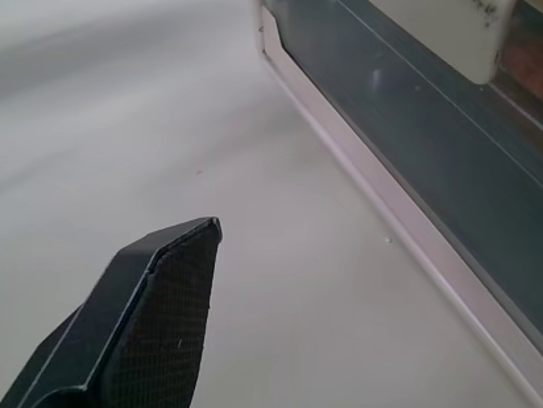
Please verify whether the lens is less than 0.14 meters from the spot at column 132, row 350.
yes
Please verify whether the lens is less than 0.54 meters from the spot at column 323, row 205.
yes
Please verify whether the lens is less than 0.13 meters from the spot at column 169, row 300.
yes
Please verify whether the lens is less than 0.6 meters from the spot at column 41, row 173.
yes
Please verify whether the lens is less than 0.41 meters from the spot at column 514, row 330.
yes
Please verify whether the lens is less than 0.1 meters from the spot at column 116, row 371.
yes
